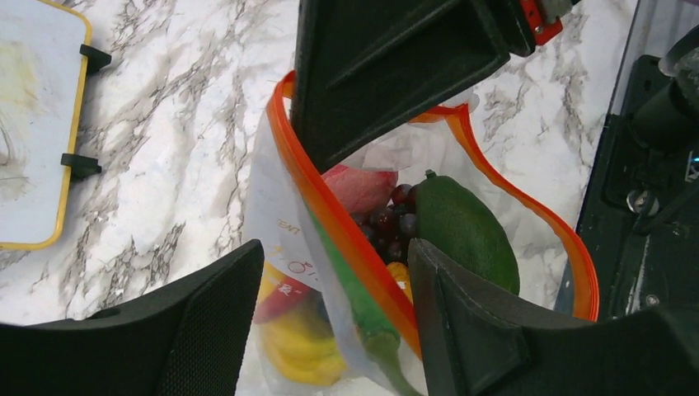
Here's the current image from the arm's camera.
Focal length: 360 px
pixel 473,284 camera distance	4 inches
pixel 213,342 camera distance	4 inches
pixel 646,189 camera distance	14 inches
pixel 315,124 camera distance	5 inches
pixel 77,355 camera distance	2 inches
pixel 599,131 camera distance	16 inches
